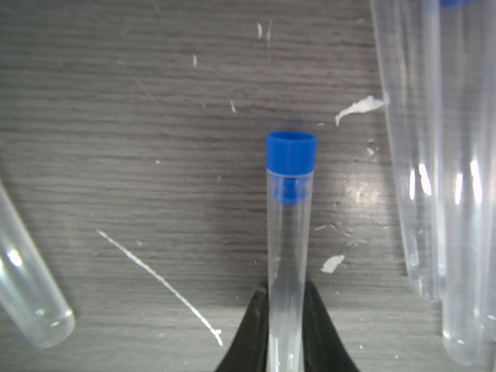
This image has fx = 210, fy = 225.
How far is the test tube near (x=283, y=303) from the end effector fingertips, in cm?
Something like 0.9 cm.
